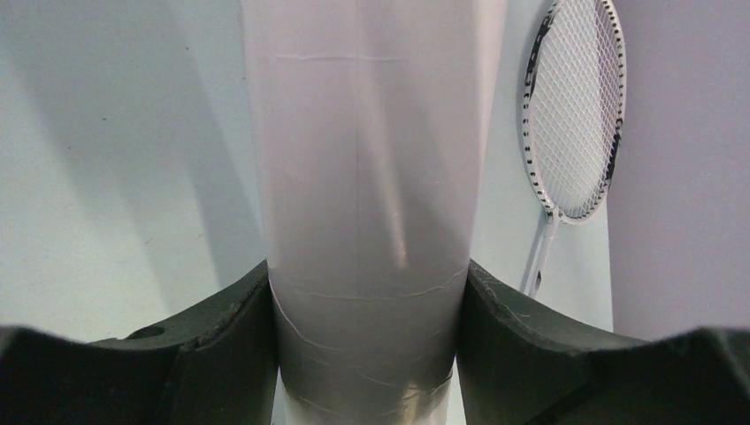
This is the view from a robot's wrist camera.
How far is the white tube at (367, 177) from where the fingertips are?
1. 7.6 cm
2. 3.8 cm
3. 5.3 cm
1
